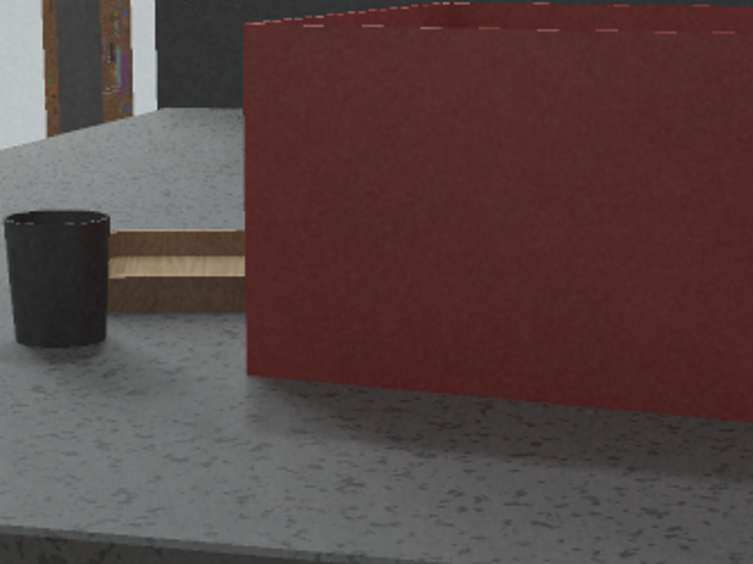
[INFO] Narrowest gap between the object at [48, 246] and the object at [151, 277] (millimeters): 38
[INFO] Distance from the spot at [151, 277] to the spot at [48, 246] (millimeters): 91
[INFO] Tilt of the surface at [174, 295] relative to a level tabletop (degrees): 90
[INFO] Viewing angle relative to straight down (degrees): 80
